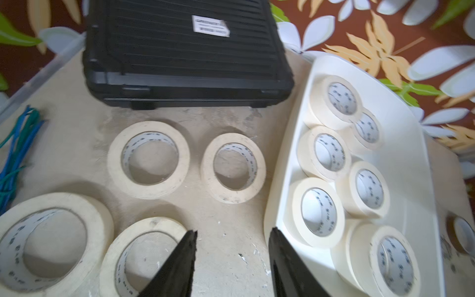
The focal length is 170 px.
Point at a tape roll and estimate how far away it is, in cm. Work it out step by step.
Position in the image: (144, 132)
Edge pixels: (148, 121), (148, 199)
Apparent span = 199 - 121 = 78 px
Real span ≈ 11.3 cm
Depth = focal length × real span / apparent span = 170 × 11.3 / 78 = 24.6 cm
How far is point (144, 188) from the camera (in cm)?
23.8
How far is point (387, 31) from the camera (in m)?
0.417
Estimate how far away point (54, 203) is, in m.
0.204
